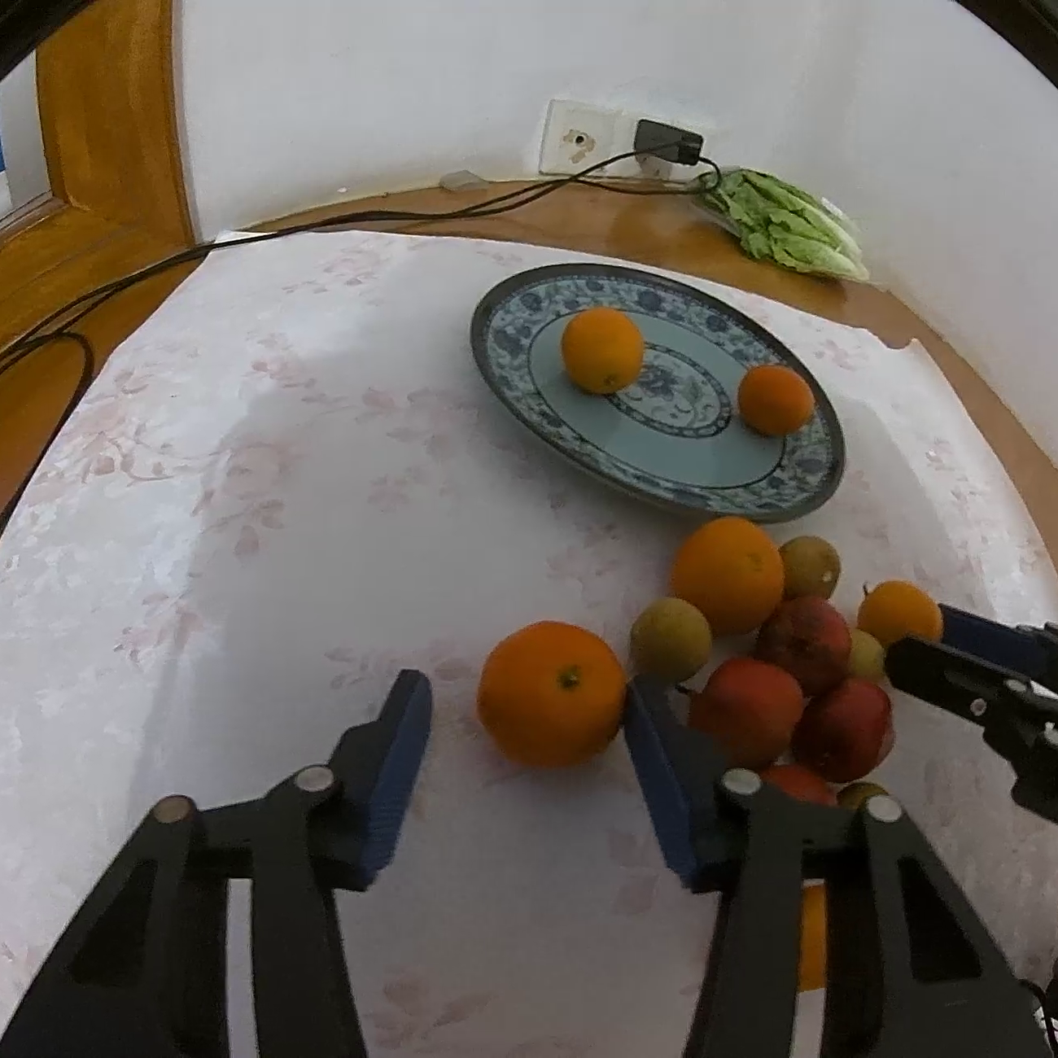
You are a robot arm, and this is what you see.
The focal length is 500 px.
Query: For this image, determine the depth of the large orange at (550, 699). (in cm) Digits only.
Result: 10.5
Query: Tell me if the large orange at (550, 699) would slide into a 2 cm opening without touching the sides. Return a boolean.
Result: False
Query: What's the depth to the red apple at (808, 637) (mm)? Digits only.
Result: 122
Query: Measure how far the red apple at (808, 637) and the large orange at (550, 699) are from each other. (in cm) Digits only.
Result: 7.6
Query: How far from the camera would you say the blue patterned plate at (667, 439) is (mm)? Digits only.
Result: 190
